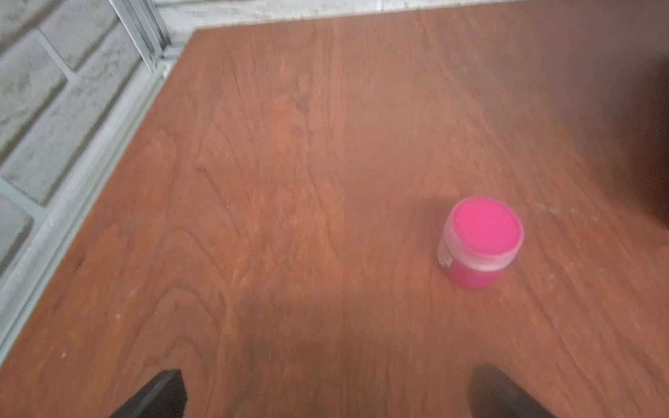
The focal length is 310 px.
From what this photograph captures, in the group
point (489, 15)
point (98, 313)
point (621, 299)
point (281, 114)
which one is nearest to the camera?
point (621, 299)

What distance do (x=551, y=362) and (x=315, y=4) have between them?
393mm

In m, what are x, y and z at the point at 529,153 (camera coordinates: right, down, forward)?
(0.132, -0.035, 0.207)

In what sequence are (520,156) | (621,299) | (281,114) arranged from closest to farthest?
1. (621,299)
2. (520,156)
3. (281,114)

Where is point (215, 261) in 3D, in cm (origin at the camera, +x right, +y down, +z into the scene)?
(-7.4, 3.1, 19.0)

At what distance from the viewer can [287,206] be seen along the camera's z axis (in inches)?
8.13

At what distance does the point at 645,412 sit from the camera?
0.420ft

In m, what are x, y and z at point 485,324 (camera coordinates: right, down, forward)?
(0.074, 0.053, 0.152)

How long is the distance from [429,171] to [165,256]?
0.182m

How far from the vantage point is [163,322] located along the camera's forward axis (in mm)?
172

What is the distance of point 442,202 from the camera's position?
0.193 meters

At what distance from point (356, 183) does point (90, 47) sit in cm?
30.1

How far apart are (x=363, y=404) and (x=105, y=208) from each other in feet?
0.748

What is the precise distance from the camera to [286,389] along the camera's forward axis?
0.476ft

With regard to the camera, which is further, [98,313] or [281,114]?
[281,114]

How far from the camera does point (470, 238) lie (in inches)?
5.57

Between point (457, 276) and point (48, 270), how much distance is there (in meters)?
0.296

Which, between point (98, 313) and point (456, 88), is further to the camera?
point (456, 88)

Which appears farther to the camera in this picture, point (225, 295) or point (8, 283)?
point (8, 283)

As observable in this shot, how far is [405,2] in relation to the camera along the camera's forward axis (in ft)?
1.183

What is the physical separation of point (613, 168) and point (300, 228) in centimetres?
19.9

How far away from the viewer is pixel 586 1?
304 millimetres

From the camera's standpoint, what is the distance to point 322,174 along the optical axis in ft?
0.716
